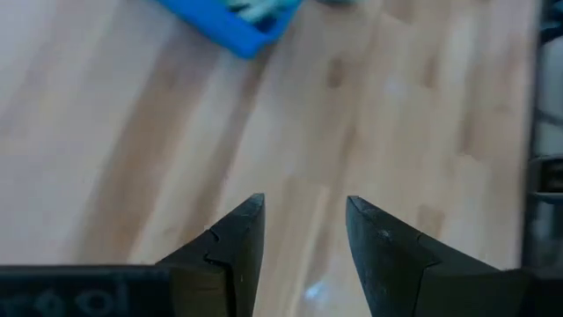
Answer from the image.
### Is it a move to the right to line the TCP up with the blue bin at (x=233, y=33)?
no

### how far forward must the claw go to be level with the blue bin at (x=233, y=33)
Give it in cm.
13.8

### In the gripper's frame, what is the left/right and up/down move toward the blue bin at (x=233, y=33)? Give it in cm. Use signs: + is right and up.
(-4.8, 7.3)

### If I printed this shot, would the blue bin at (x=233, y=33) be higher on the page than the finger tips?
yes

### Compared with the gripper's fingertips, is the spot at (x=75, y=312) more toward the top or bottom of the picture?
bottom

